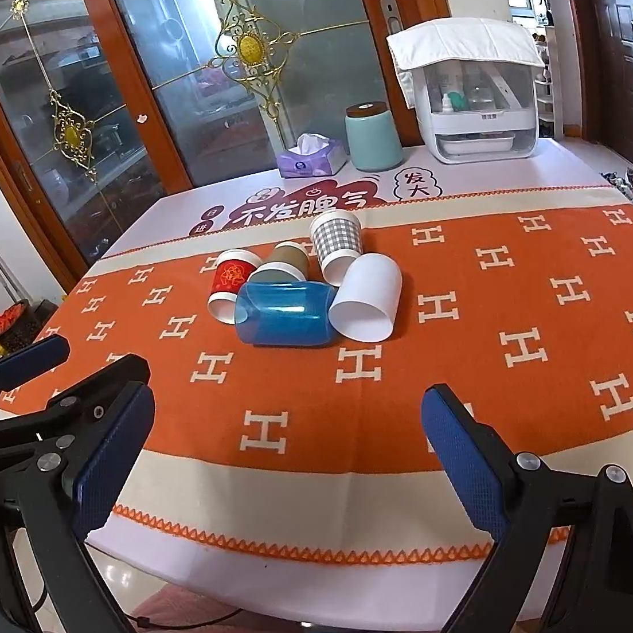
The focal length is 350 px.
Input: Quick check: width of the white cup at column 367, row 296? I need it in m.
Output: about 0.066 meters
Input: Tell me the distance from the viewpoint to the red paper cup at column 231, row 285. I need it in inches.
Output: about 17.4 inches
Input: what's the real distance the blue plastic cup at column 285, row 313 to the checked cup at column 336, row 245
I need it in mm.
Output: about 117 millimeters
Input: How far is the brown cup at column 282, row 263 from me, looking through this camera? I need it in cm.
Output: about 42.7 centimeters
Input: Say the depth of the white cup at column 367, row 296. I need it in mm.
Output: about 348 millimeters
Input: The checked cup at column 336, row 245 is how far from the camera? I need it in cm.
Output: about 43.4 centimeters
